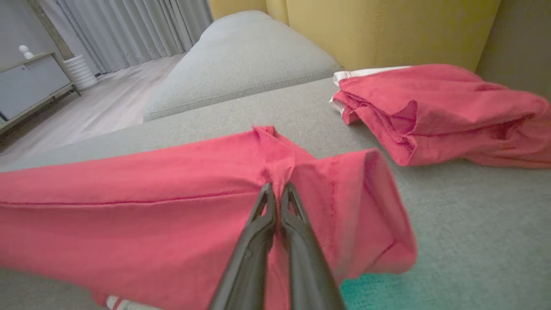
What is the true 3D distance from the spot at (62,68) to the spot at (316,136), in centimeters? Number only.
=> 325.6
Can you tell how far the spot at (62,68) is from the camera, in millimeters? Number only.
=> 2182
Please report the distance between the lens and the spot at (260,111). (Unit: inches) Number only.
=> 11.6
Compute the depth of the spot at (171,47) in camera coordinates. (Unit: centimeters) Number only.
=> 307.3
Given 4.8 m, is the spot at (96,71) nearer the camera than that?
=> yes
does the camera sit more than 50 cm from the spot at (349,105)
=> no
